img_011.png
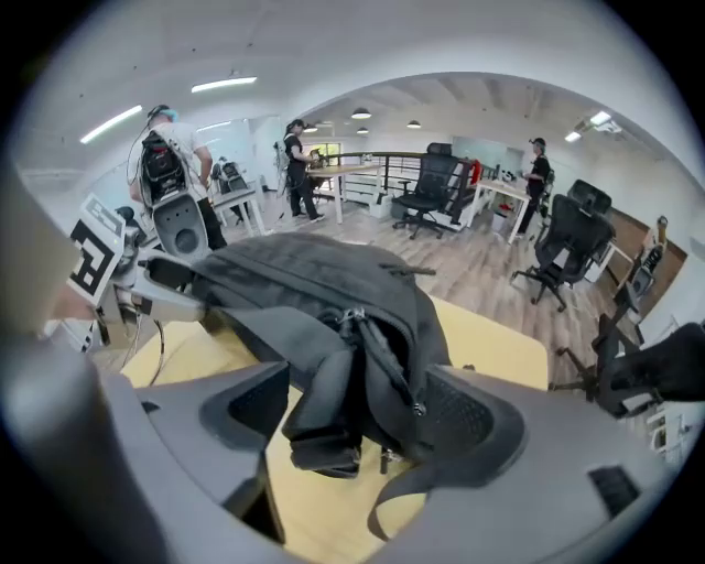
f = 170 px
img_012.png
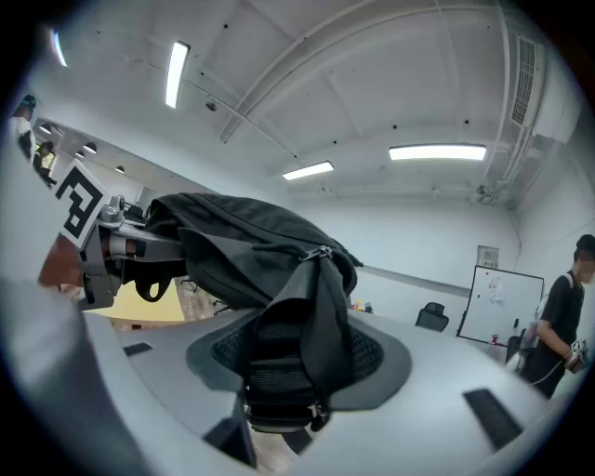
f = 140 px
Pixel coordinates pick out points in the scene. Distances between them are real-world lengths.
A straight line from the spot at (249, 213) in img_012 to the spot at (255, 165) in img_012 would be 14.0 ft long.
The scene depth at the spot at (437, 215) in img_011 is 7.6 ft.
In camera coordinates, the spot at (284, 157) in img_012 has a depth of 10.6 ft.
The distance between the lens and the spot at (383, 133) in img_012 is 5.6 ft.
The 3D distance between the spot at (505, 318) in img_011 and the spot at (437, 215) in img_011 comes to 6.1 ft.
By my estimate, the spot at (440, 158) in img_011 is 5.4 ft from the camera.
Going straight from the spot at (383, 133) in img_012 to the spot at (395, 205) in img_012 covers 5.3 ft.
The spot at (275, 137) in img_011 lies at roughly 11.1 ft from the camera.
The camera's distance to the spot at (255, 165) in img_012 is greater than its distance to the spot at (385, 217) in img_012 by 2.5 ft.
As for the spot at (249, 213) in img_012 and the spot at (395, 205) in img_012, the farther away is the spot at (395, 205) in img_012.
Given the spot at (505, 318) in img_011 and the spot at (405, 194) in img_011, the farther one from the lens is the spot at (405, 194) in img_011.
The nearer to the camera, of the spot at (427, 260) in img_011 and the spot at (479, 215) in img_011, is the spot at (427, 260) in img_011.
